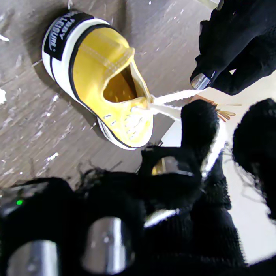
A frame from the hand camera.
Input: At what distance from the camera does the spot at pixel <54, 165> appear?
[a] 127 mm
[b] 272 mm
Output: [b] 272 mm
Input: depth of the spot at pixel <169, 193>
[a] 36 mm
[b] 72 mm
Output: [b] 72 mm
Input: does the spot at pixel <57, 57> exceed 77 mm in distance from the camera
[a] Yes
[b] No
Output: [a] Yes
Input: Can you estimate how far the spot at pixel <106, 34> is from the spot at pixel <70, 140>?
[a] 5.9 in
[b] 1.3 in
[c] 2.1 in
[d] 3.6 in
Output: [a] 5.9 in
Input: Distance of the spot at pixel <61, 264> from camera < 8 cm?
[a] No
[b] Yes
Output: [b] Yes
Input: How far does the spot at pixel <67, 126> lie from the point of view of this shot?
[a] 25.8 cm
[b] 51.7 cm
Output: [a] 25.8 cm
